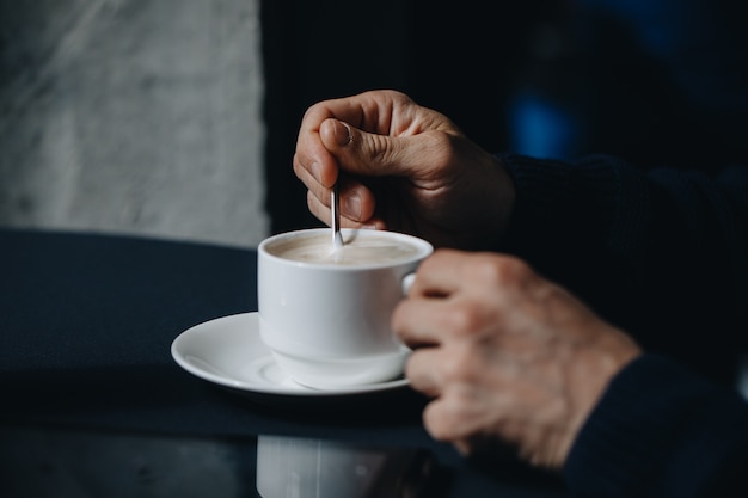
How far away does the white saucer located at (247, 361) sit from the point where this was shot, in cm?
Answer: Looks like 70.3 cm.
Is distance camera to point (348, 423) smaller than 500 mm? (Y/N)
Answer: N
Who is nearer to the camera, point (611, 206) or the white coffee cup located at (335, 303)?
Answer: The white coffee cup located at (335, 303), I think.
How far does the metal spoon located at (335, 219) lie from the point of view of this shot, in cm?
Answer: The depth is 71.4 cm.
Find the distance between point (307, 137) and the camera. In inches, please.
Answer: That's 31.0 in.
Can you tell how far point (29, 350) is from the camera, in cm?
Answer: Approximately 70.9 cm.
